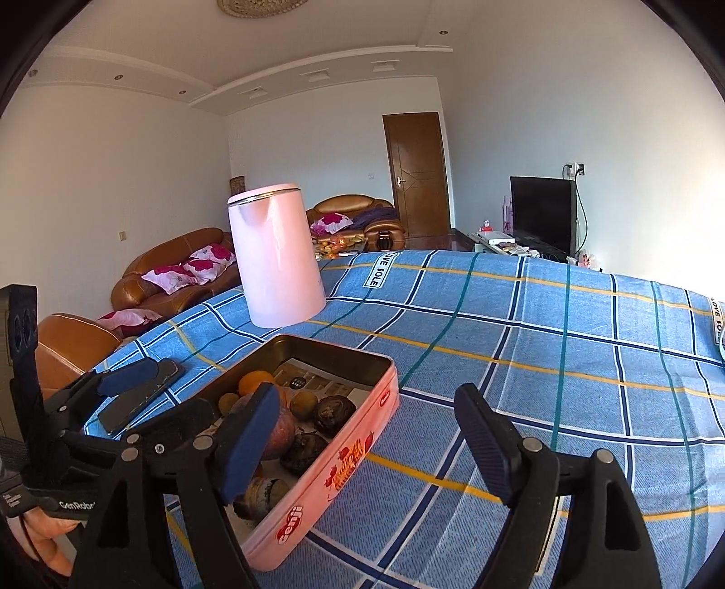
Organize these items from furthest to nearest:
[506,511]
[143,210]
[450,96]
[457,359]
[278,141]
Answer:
[278,141] > [450,96] > [143,210] > [457,359] > [506,511]

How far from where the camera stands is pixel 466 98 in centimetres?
244.0

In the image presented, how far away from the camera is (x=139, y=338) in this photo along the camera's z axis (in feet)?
1.232

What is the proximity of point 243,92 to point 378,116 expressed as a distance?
6.876ft

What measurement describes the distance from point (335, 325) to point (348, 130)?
13.917ft

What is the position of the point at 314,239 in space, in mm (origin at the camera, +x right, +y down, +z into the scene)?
(-630, -890, 3318)

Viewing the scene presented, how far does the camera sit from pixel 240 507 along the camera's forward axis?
0.133m

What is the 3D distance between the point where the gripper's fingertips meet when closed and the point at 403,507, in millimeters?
99

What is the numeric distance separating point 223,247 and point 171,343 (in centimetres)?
286.2

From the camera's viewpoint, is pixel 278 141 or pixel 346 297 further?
pixel 278 141

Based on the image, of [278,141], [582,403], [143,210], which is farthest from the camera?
[278,141]

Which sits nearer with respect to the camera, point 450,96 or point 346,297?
point 346,297

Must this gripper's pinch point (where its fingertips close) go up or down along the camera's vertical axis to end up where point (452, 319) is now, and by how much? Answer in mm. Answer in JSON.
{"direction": "up", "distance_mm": 26}

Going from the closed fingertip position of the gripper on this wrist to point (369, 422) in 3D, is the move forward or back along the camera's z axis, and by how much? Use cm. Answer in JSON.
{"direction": "forward", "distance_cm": 6.9}

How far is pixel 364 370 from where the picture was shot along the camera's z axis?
264 mm

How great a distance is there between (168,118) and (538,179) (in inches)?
162.30

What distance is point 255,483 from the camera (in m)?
0.147

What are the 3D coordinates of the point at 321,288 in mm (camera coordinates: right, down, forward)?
(-74, -39, 464)

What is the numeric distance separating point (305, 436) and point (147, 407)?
0.817 ft

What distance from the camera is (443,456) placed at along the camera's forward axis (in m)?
0.185

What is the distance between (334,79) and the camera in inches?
119.50

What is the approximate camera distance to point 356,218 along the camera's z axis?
3.449 meters

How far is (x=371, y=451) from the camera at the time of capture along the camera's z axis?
20.3 centimetres

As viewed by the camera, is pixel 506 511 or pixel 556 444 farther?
pixel 556 444

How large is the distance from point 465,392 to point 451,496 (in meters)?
0.104

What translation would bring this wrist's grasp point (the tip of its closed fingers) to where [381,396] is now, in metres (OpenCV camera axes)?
(0.011, 0.029, 0.081)

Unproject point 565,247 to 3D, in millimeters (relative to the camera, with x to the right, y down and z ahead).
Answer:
(1134, -370, 1258)
